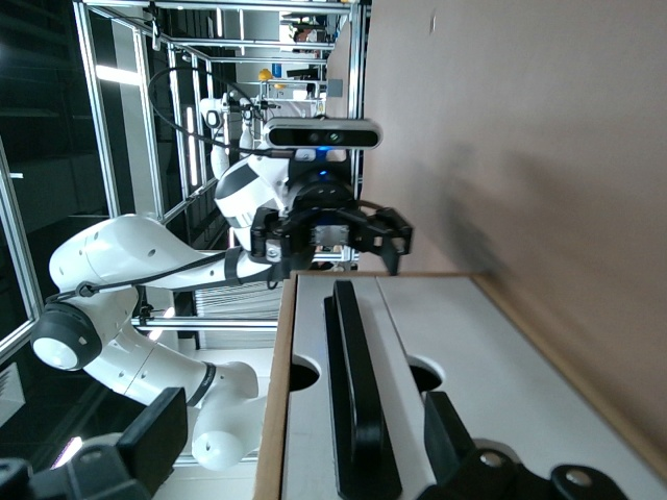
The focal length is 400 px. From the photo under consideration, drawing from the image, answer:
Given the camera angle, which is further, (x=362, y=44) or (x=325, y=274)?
(x=362, y=44)

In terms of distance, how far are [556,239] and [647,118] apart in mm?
104

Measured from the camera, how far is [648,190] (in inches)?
8.43

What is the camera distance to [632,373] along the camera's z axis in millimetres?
226

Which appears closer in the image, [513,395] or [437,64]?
[513,395]

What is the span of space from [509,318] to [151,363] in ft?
1.952

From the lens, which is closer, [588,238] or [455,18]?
[588,238]

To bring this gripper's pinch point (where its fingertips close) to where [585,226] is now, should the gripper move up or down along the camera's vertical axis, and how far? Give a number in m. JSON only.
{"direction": "up", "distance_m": 0.076}

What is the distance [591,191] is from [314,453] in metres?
0.232

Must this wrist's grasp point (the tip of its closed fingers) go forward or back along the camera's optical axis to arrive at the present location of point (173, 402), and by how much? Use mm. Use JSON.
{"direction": "back", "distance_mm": 26}

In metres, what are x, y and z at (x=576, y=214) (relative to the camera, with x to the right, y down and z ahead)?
(0.164, -0.026, 0.274)

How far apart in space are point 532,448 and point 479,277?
22.9 centimetres

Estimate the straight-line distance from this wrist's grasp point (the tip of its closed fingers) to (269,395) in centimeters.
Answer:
7.7

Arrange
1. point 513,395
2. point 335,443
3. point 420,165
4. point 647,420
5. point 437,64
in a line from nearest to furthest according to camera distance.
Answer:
point 335,443 → point 647,420 → point 513,395 → point 437,64 → point 420,165

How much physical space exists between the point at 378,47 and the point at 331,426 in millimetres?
1070

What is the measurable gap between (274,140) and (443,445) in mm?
317

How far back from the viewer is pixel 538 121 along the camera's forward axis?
32.1 centimetres

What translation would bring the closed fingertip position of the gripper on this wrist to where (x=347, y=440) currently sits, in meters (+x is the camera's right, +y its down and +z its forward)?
(0.016, 0.030, 0.028)

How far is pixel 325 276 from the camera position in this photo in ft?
1.283

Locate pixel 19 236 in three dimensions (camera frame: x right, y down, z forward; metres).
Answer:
(-1.093, -0.051, 1.377)

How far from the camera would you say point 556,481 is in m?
0.096

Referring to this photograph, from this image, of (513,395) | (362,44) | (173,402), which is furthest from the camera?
(362,44)

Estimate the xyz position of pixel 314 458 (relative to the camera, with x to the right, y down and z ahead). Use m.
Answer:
(-0.010, 0.097, 0.188)

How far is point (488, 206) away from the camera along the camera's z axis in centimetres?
41.5

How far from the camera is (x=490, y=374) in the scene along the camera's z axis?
0.266 meters

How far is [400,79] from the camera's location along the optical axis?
31.79 inches

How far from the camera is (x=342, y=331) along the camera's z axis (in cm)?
25.2
